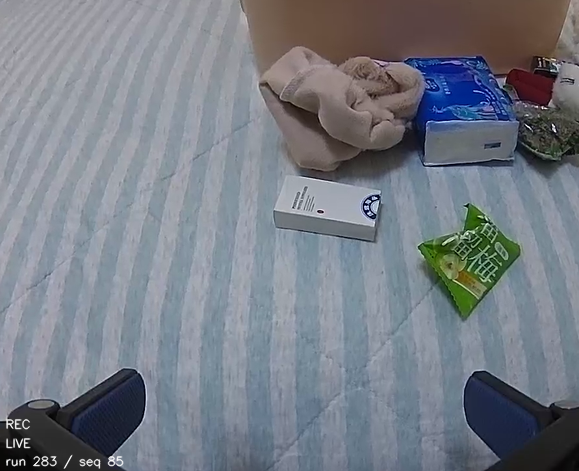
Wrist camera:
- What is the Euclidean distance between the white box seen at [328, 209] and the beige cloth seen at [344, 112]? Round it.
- 2 inches.
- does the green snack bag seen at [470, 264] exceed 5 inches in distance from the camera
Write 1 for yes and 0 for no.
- 1
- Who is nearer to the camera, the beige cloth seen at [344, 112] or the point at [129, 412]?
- The point at [129, 412].
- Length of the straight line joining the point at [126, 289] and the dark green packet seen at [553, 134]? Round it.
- 12 inches.
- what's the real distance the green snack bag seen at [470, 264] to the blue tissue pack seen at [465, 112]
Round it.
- 4 inches.
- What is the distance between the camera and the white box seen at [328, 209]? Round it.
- 11 inches.
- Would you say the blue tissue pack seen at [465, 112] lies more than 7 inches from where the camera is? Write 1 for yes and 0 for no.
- 1
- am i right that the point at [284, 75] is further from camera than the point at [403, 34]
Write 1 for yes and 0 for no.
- 0
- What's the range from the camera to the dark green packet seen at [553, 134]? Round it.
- 12 inches.
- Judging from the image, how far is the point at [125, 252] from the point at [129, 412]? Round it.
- 7 inches.
